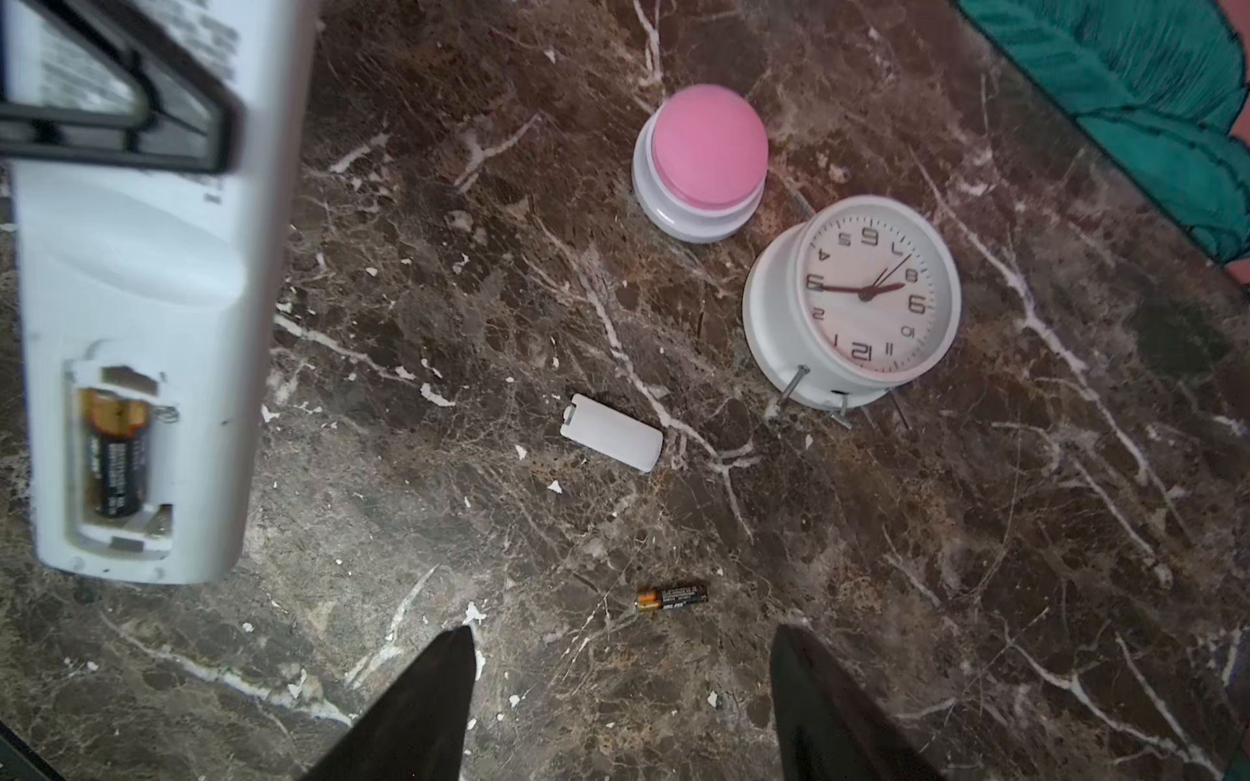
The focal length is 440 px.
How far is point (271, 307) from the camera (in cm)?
12.2
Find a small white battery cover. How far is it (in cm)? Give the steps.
Pixel: (596, 427)
Edge pixels: (564, 411), (659, 455)
Size in pixels = √((659 - 564)² + (455 - 411)²) = 105 px
True size ≈ 6.2 cm
Distance = focal length × true size / size in pixels = 440 × 6.2 / 105 = 26.0 cm
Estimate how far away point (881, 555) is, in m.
0.281
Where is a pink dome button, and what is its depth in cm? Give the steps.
Pixel: (709, 139)
Edge pixels: (709, 84), (709, 210)
Size in pixels = 210 - 84 = 126 px
True size ≈ 7.3 cm
Distance = focal length × true size / size in pixels = 440 × 7.3 / 126 = 25.5 cm
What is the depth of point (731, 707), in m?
0.259
